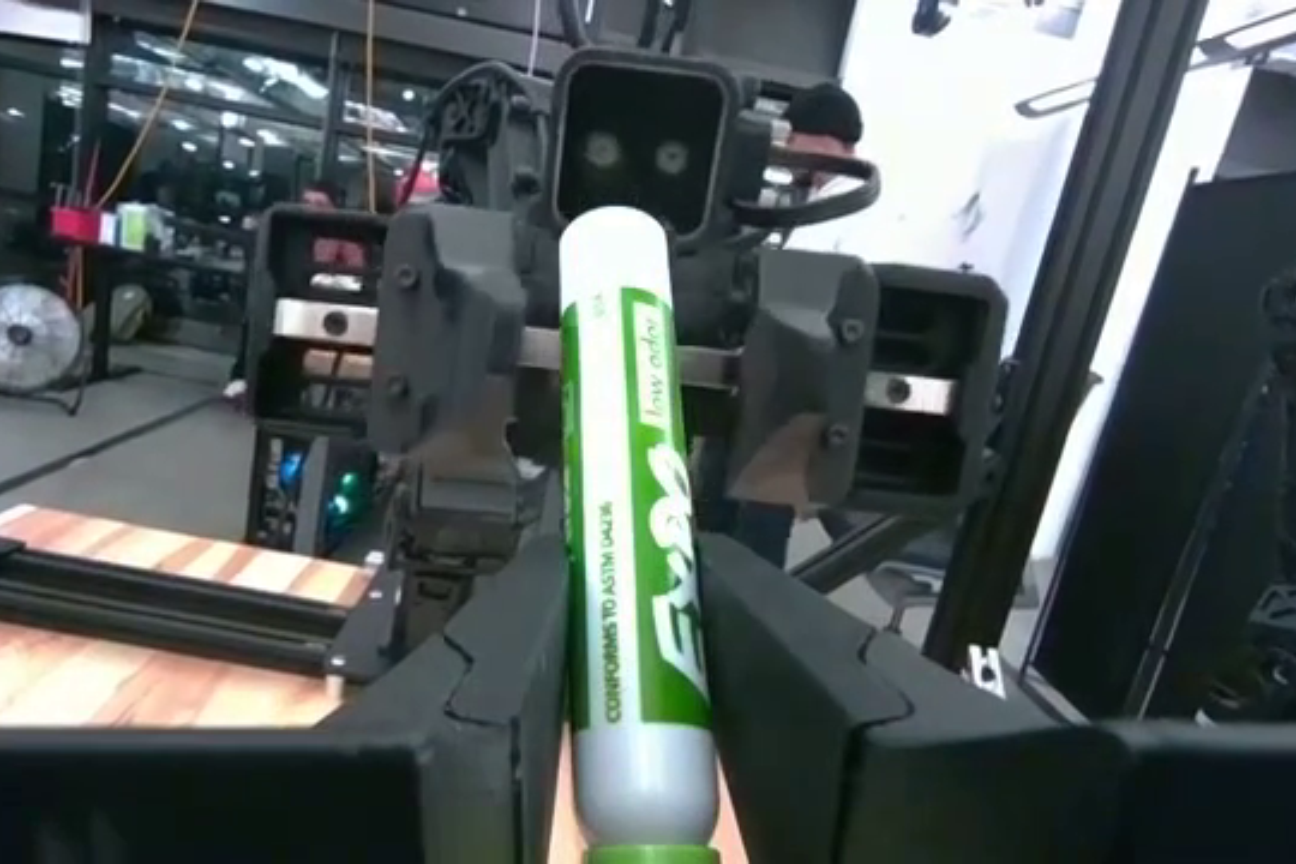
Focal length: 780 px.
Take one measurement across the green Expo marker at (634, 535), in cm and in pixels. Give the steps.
Actual size ≈ 1.6 cm
Opposite edges: (567, 539), (691, 533)
Size in the image = √((691 − 567)² + (539 − 533)²) = 124 px
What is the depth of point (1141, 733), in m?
0.036
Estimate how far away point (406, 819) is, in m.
0.036
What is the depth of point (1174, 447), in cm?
222.8
